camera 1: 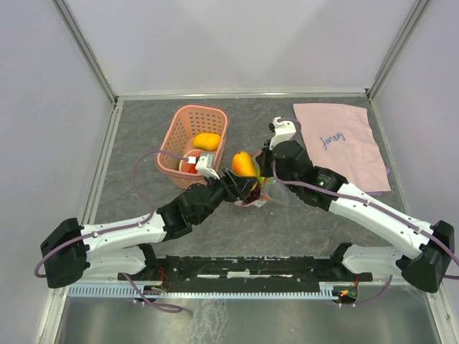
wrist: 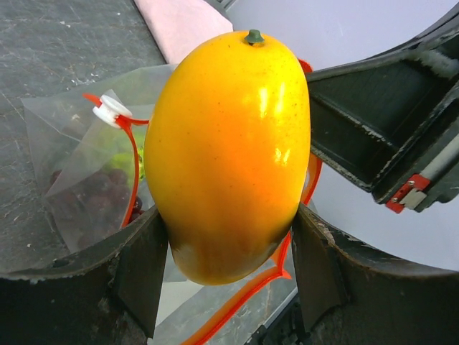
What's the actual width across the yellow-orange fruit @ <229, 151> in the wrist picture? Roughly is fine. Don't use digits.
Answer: sixty-two millimetres
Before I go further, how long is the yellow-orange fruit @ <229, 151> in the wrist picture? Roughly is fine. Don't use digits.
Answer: one hundred two millimetres
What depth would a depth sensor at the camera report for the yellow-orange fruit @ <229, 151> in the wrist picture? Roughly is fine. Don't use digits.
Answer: ninety millimetres
